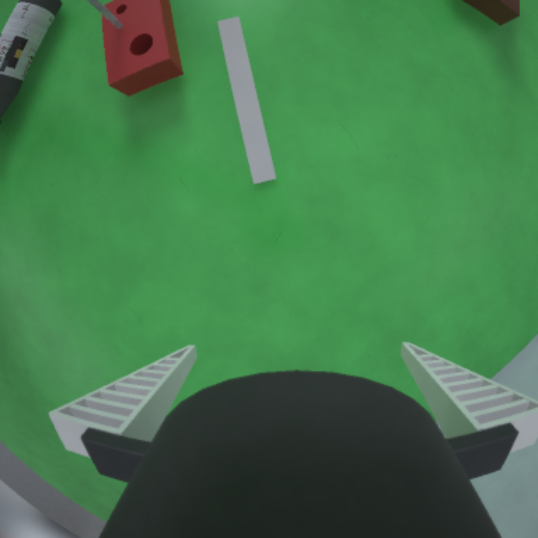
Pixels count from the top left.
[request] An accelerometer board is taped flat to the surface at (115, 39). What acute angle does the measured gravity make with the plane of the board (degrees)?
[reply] roughly 90 deg
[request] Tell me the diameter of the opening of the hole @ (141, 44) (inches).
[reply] roughly 0.7 inches
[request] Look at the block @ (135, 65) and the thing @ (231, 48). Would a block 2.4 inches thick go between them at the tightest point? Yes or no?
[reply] no
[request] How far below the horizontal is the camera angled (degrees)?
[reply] roughly 73 deg
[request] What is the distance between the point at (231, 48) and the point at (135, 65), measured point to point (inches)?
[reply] roughly 2.9 inches
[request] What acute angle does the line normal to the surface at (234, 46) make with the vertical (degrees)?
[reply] roughly 0 deg
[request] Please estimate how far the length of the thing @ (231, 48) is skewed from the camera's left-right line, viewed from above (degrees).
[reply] roughly 76 deg
